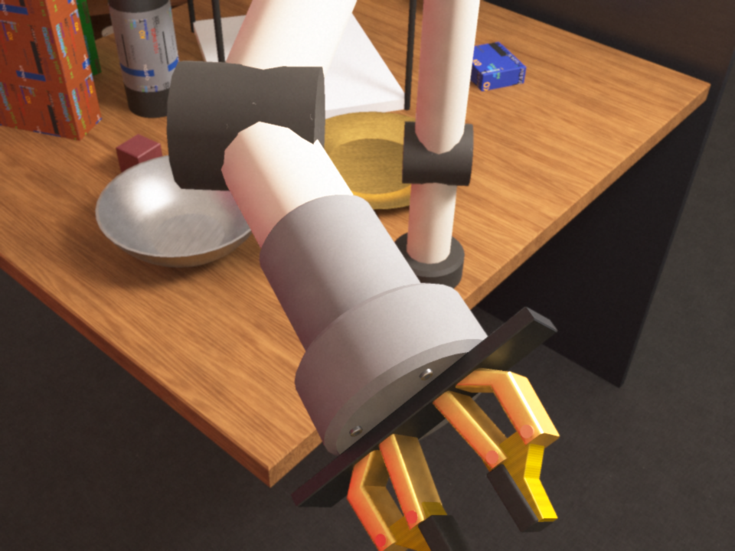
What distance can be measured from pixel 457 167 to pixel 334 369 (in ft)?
1.713

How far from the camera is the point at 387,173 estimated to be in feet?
3.455

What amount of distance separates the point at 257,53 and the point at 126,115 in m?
0.822

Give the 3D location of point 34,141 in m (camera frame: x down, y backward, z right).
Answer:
(-0.173, -1.096, -0.431)

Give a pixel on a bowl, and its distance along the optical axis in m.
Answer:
[168, 217], 0.980 m

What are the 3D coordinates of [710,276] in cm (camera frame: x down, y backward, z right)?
(0.3, -197.8, 80.1)

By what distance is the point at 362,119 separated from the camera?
112.5 cm

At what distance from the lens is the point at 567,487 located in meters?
1.546

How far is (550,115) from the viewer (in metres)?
1.169

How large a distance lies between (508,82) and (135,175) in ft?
1.819

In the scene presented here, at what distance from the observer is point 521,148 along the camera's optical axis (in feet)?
3.629

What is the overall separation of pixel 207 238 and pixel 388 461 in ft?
2.239

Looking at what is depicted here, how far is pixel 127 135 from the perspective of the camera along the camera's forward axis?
1.111 metres

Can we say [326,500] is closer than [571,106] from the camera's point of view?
Yes

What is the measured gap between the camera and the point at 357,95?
1166mm

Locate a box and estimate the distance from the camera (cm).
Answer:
[495, 67], 120.9 cm

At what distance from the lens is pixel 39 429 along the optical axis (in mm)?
1618

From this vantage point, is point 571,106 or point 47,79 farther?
point 571,106
